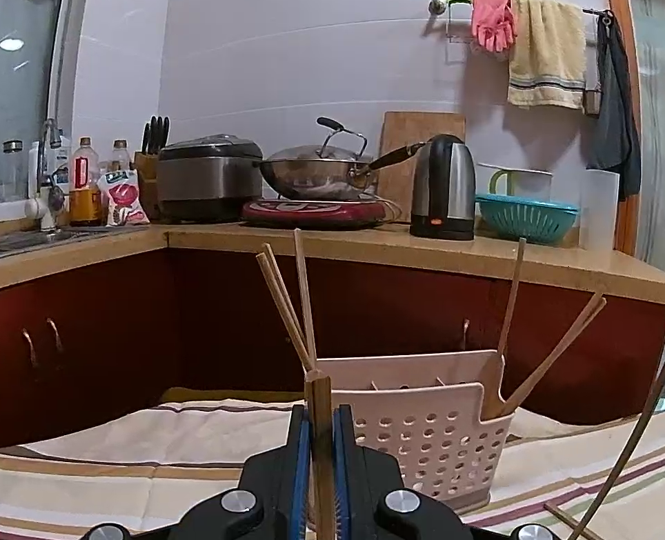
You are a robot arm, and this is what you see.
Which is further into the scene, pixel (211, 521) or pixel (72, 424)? pixel (72, 424)
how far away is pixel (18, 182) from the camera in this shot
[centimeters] 107.5
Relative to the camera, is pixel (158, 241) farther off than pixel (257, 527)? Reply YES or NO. YES.
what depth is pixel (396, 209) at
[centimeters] 124.0
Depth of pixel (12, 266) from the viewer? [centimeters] 55.8
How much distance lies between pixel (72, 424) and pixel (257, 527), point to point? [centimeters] 82.7
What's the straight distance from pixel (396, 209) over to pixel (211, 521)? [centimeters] 121.6
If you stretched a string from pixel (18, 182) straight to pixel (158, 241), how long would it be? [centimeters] 66.4
